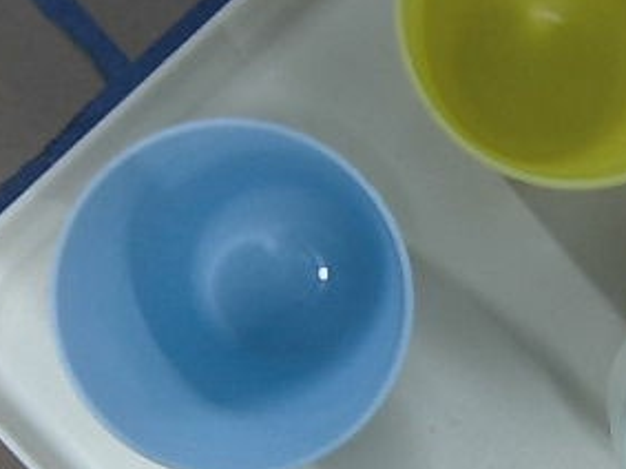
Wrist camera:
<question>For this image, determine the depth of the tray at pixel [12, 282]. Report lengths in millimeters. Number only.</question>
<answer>284</answer>
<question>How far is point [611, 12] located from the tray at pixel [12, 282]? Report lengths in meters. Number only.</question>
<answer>0.172</answer>
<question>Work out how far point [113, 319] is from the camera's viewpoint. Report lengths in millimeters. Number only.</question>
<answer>251</answer>
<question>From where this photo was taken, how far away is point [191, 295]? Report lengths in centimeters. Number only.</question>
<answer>27.3</answer>
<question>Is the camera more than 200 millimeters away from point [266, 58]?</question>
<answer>Yes</answer>
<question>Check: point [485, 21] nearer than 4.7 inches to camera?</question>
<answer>No</answer>
